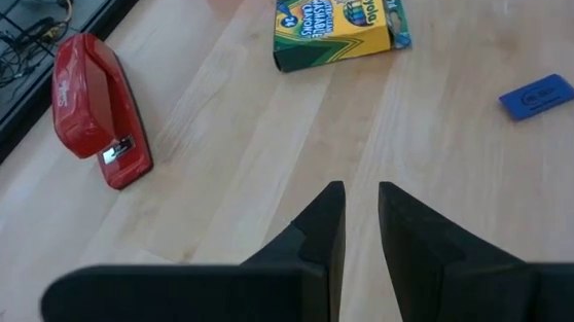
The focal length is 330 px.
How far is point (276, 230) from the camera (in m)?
0.227
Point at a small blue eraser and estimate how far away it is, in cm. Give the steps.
Pixel: (549, 92)
Edge pixels: (508, 109), (568, 84)
Size in the image = sqrt((568 - 508)**2 + (109 - 84)**2) = 65 px
Physical size ~ 4.6 cm
Distance = focal length * physical size / size in the image = 330 * 4.6 / 65 = 23.4 cm
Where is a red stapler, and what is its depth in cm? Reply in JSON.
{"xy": [99, 130], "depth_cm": 24.6}
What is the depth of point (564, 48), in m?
0.247
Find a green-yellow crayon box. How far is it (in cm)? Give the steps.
Pixel: (339, 23)
Edge pixels: (275, 35), (402, 8)
Size in the image = sqrt((402 - 275)**2 + (35 - 8)**2) = 130 px
Physical size ~ 11.9 cm
Distance = focal length * physical size / size in the image = 330 * 11.9 / 130 = 30.2 cm
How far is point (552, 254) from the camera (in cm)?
18.3
